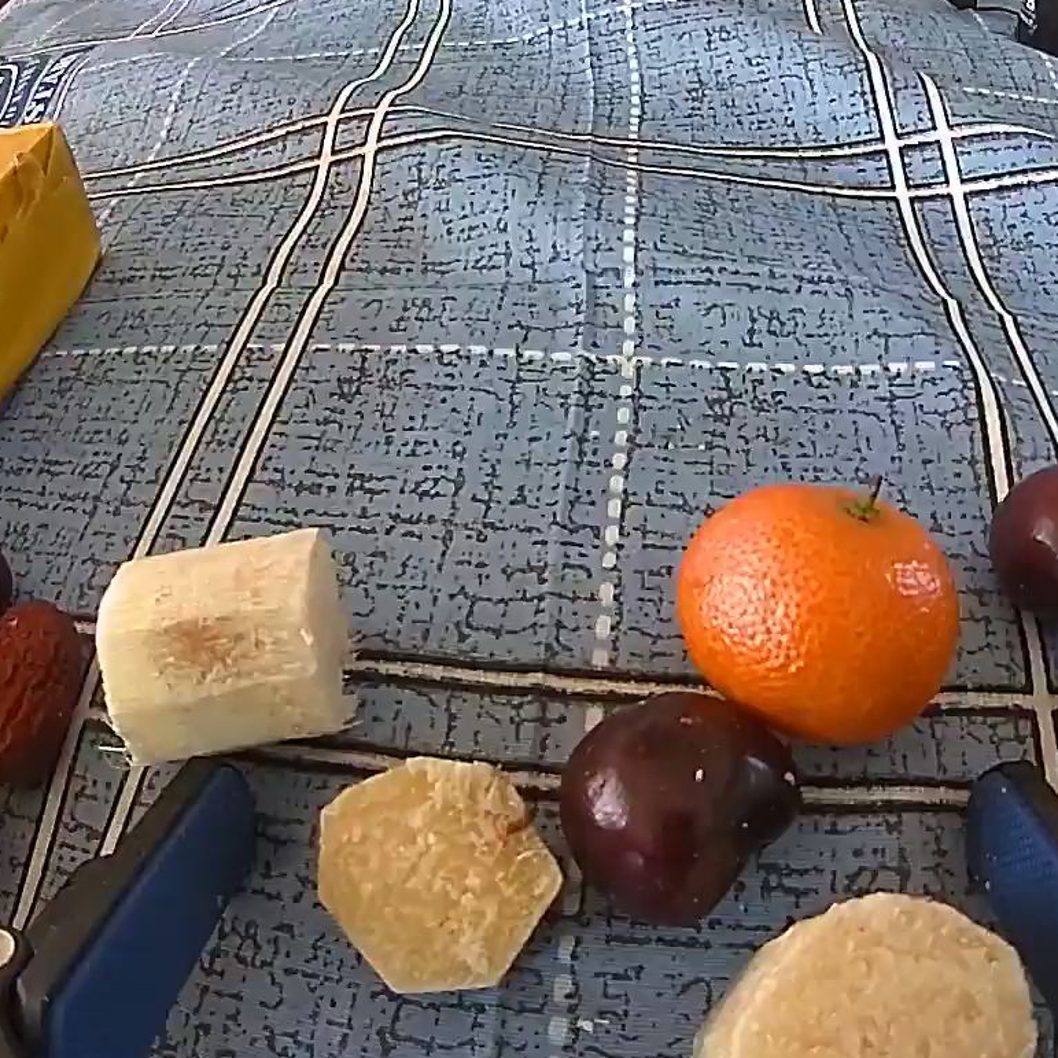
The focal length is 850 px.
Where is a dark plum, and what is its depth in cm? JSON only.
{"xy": [671, 806], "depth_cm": 9.3}
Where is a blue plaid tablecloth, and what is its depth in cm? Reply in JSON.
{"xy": [616, 255], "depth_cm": 17.6}
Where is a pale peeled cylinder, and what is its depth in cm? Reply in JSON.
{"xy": [225, 647], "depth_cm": 9.5}
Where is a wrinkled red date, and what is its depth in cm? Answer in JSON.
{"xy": [21, 690], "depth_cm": 10.3}
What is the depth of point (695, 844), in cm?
9.1
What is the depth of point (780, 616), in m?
0.10
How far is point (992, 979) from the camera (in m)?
0.07
